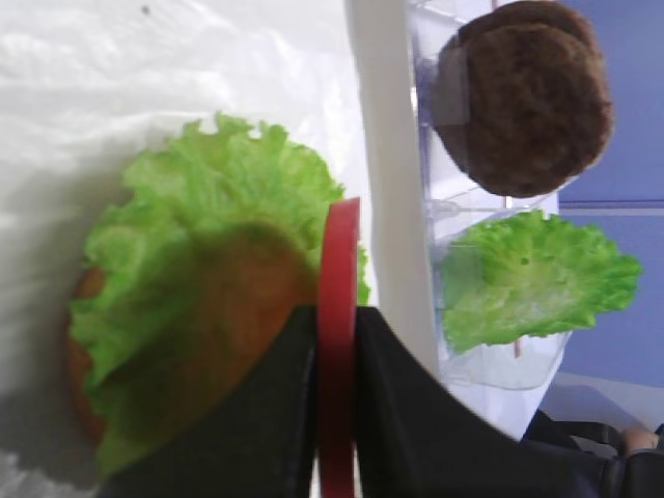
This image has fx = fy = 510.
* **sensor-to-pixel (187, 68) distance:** 0.155 m
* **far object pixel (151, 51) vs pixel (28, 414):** pixel (151, 51)
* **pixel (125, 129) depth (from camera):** 0.138 m
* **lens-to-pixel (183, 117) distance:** 0.153 m
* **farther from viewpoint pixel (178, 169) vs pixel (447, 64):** pixel (447, 64)
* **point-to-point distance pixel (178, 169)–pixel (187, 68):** 0.044 m
